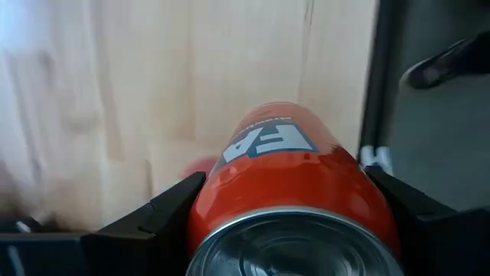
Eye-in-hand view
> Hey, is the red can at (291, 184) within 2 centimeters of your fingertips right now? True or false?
False.
